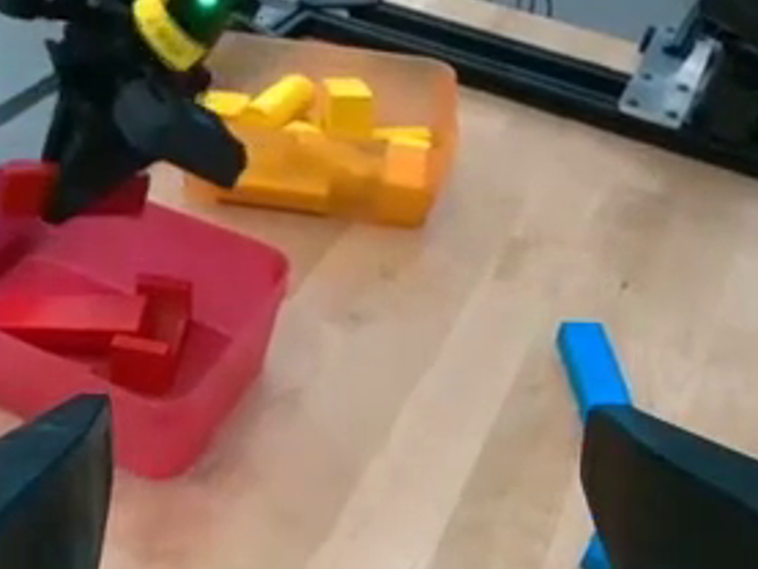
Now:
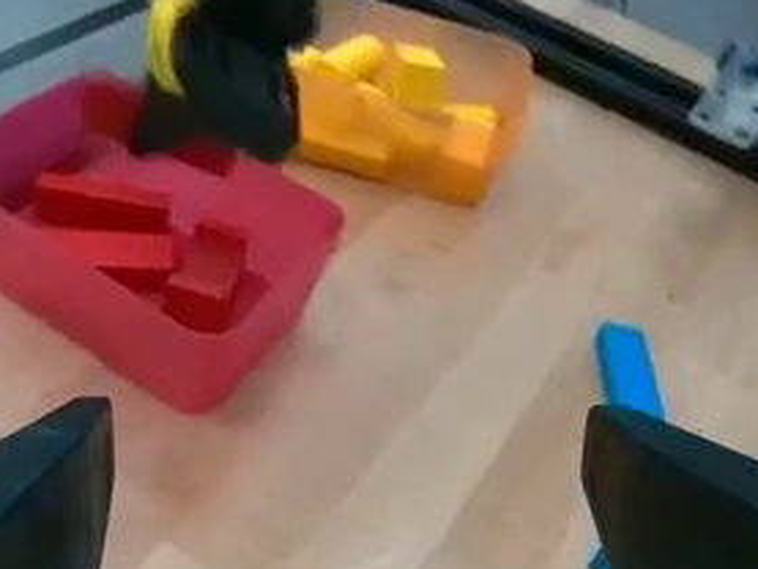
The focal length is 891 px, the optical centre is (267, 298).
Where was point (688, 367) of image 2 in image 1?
[651, 355]
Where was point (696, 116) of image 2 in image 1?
[625, 103]
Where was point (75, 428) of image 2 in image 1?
on the gripper
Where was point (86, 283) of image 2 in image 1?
[40, 366]
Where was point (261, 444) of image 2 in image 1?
[239, 497]
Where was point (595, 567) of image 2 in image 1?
out of view
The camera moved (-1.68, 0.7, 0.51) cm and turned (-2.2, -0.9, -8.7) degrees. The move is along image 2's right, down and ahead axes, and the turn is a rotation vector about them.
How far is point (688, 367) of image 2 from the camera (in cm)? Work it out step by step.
In image 1: (651, 355)
Lens distortion: small
Corrected for the turn = (651, 355) rotated by (2.2, 0.9, 8.7) degrees = (656, 380)
Disparity in x = 656 - 688 = -32 px
Pixels from centre = 656 - 267 = 389 px
Depth = (focal length * move right - pixels from centre * move ahead) / disparity = (891 * (-1.68) - 389 * 0.51) / (-32) = (-1496.88 - 198.39) / (-32) = -1695.27 / (-32) = 53.0 cm
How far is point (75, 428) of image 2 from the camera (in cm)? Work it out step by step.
In image 1: it moves with the camera, so can't triangulate
Depth by eye ≈ 9.7 cm
